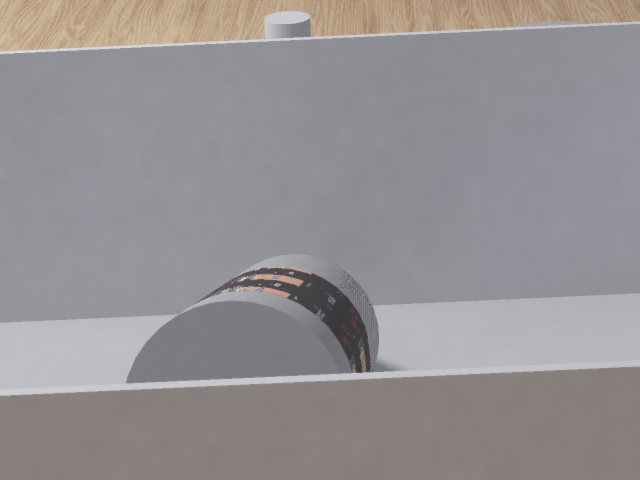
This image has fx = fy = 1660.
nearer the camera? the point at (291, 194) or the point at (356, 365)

The point at (356, 365)

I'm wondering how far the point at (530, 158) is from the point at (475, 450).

40.5 cm

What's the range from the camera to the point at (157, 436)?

57.0 cm

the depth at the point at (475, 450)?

57.4 cm

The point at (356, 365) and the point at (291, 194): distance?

28.0 cm

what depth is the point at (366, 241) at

97.4 cm

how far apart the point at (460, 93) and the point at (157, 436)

42.0 cm

